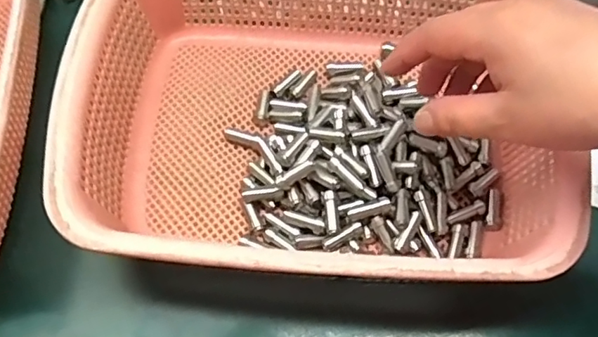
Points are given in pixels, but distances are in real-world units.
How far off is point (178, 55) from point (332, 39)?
11.3cm

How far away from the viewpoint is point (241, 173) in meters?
0.366

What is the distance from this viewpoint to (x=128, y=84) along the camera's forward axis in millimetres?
364

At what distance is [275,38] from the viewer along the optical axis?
0.409m

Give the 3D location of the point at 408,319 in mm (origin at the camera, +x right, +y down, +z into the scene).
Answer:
(71, 98, 346)

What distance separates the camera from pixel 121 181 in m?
0.347

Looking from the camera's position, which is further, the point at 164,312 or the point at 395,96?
the point at 395,96

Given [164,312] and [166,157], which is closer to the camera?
[164,312]

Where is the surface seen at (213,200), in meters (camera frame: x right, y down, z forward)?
(-0.056, 0.022, 0.357)

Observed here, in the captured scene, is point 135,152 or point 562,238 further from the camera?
point 135,152

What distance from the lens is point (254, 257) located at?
0.892ft

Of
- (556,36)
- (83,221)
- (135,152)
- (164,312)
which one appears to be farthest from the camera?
(135,152)

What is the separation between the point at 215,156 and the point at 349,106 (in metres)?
0.097

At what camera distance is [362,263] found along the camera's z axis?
0.275 m

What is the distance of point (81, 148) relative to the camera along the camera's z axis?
305 mm

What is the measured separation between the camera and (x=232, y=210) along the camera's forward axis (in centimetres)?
35.4

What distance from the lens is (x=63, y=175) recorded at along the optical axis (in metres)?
0.285

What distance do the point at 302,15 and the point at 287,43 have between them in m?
0.024

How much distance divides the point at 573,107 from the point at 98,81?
10.06 inches

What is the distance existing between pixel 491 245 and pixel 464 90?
0.337 ft

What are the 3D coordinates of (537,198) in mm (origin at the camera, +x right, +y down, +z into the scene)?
(140, 18, 316)

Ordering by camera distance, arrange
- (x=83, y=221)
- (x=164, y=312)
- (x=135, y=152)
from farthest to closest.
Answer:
(x=135, y=152) → (x=164, y=312) → (x=83, y=221)

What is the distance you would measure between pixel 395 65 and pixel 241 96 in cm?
13.4
